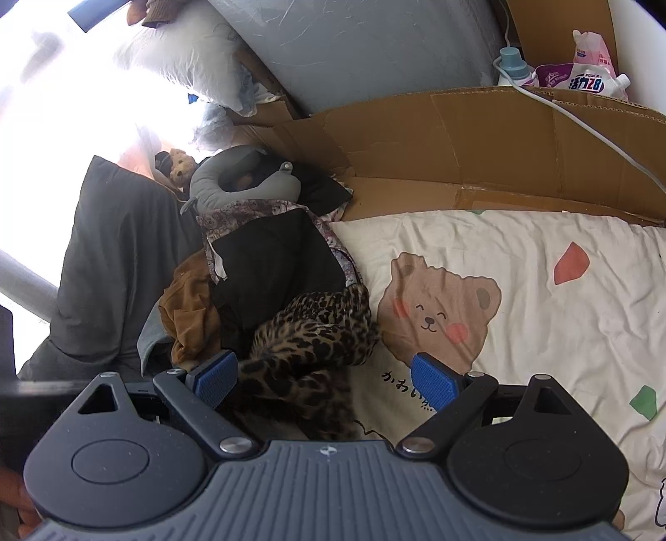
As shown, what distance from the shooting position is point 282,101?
611 mm

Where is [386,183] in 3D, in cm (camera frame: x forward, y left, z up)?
(70.2, -13.5, 23.7)

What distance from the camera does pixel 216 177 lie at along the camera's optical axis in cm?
73.4

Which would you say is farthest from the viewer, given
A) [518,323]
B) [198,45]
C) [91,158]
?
[91,158]

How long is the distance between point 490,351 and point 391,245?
0.277m

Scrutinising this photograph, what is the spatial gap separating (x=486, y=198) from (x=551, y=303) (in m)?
0.251

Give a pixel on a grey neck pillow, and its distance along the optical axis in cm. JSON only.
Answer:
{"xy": [237, 179], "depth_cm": 77.5}

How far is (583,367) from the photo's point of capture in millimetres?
304

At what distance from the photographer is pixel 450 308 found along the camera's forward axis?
18.40 inches

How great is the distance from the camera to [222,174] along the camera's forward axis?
2.438 feet

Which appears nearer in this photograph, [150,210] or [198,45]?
[198,45]

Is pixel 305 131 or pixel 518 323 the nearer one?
pixel 518 323

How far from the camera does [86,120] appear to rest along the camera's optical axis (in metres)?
0.541

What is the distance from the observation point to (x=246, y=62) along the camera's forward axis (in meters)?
0.558

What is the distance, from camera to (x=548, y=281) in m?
0.389

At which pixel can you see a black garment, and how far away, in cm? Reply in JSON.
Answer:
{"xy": [275, 266], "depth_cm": 58.0}

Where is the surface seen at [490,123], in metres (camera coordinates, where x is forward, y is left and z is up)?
(0.406, -0.263, 0.260)

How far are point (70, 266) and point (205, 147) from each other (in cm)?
48.2

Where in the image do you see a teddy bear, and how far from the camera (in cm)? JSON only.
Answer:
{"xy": [179, 167], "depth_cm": 72.4}

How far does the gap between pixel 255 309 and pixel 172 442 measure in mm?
522
